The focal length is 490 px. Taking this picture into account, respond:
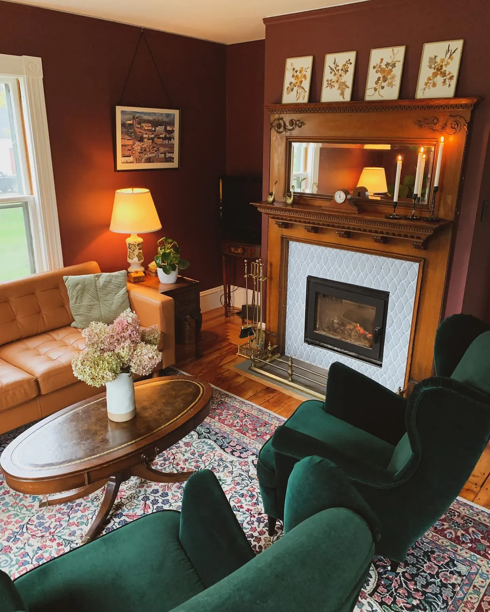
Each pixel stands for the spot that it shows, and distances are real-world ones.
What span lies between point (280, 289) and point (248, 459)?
160cm

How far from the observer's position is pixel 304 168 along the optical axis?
144 inches

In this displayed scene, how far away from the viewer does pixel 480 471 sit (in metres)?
2.78

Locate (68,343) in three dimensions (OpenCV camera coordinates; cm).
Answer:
(-122, 26, 336)

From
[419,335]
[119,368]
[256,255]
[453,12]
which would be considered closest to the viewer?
[119,368]

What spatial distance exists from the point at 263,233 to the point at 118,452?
2418mm

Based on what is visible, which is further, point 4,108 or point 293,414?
point 4,108

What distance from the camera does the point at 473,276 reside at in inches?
122

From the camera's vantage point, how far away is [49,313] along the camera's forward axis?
3.52 meters

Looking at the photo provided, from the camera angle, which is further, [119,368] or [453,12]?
[453,12]

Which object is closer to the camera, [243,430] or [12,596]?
[12,596]

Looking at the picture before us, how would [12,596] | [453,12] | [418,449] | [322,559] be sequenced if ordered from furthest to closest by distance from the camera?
[453,12]
[418,449]
[12,596]
[322,559]

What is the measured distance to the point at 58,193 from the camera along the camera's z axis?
375cm

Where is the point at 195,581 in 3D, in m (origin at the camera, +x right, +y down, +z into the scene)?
(-0.15, 0.85, 1.50)

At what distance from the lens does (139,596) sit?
145 centimetres

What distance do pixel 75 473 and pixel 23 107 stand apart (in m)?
2.70

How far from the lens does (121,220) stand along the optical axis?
3.86 m

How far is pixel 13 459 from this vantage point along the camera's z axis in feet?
6.88

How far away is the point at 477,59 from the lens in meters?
2.73

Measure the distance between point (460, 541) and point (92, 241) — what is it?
11.0 feet

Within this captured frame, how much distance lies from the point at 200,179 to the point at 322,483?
4090 millimetres

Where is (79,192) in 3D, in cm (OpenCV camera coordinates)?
(-132, -91, 389)

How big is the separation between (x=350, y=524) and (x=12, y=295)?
300cm
